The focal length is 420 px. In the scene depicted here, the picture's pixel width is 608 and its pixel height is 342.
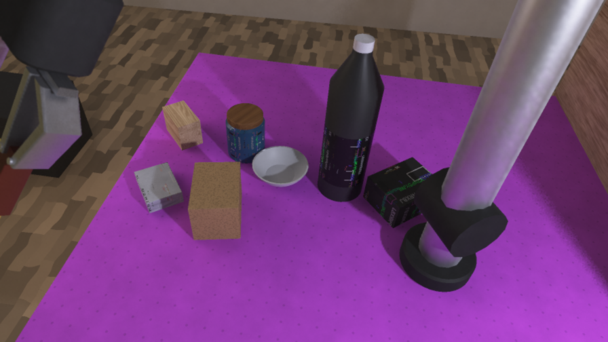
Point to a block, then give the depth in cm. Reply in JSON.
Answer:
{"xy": [182, 125], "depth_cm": 84.8}

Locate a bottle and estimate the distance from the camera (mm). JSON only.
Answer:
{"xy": [350, 123], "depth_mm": 676}

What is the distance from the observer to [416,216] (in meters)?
0.791

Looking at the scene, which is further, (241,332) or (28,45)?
(241,332)

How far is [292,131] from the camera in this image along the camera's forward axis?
951 millimetres

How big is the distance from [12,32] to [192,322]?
48.3cm

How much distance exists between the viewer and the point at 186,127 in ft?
2.803

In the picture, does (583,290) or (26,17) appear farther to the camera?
(583,290)

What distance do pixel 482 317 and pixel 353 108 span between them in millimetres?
379

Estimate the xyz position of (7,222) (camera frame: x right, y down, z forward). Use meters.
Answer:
(-1.195, 0.209, 1.705)

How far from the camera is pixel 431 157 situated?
91.5cm

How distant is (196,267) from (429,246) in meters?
0.373

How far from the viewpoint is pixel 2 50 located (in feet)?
1.025

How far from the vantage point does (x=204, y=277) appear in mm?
673

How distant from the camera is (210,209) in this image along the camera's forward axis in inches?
26.42

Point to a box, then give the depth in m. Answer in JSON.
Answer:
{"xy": [216, 201], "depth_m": 0.682}

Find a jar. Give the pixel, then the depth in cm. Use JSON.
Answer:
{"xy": [245, 131], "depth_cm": 80.5}

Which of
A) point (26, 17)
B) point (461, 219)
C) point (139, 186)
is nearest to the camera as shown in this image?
point (26, 17)

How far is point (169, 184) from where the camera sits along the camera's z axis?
77.5cm

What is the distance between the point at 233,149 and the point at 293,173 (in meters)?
0.129

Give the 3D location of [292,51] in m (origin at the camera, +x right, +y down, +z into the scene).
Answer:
(-0.080, -0.799, 2.845)
